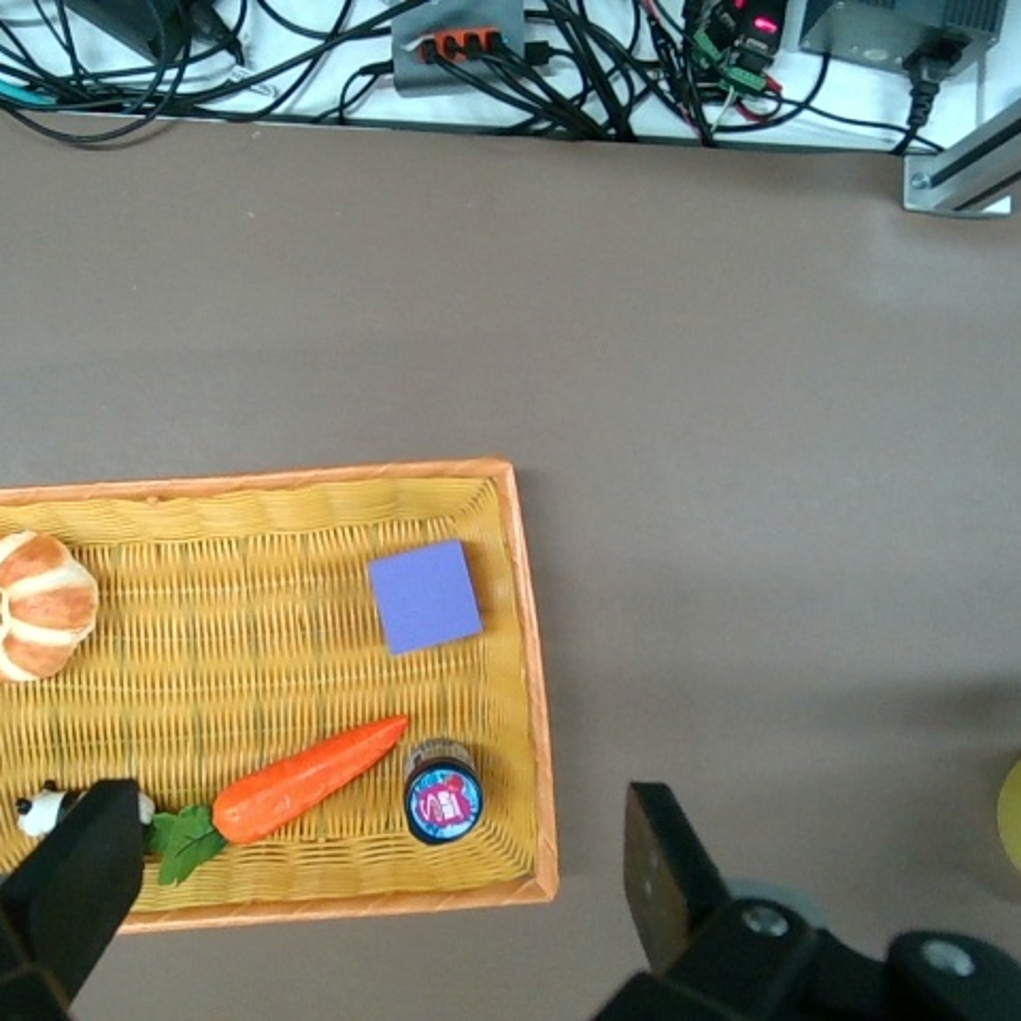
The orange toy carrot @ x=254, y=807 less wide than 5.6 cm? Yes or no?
yes

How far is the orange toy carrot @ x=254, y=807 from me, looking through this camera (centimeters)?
Roughly 53.8 cm from the viewpoint.

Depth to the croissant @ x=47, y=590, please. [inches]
Estimated at 20.7 in.

